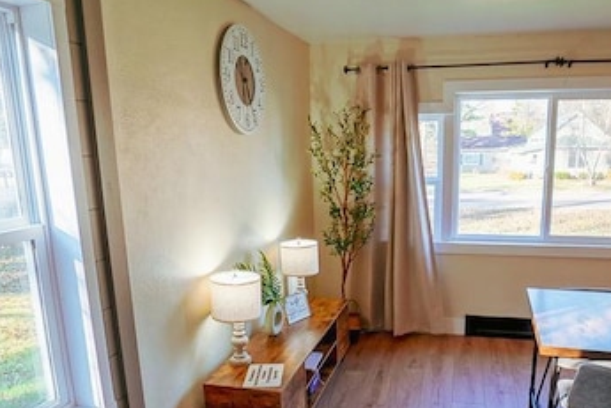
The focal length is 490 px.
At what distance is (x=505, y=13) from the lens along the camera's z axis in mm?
3065

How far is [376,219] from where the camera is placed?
3.91 meters

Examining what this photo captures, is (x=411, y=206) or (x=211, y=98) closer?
(x=211, y=98)

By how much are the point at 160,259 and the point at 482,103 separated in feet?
9.18

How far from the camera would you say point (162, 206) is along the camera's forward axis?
2126 millimetres

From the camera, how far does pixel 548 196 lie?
3.65 m

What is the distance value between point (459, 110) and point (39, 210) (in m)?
3.05

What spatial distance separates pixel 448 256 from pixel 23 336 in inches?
120

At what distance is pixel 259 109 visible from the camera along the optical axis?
3.06 metres

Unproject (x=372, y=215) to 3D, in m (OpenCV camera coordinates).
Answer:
(0.56, 0.11, 3.88)

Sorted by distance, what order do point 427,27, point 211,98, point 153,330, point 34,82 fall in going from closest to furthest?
point 34,82
point 153,330
point 211,98
point 427,27

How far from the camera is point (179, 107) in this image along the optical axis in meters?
2.28

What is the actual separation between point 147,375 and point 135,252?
0.51 metres

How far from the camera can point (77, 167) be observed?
1.69 meters

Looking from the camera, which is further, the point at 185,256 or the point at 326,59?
the point at 326,59

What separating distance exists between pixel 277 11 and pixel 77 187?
6.35 feet

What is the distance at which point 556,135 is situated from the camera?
3.62 meters

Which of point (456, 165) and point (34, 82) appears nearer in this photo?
point (34, 82)

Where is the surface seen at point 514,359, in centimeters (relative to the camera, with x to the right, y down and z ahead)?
(157, 116, 335)

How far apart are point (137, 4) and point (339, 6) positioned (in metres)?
1.35

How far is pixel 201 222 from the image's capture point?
2.41 m

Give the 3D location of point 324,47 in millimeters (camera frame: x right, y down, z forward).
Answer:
(183, -1198, 4027)

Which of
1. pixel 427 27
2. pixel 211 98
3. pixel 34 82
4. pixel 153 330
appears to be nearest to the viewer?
pixel 34 82
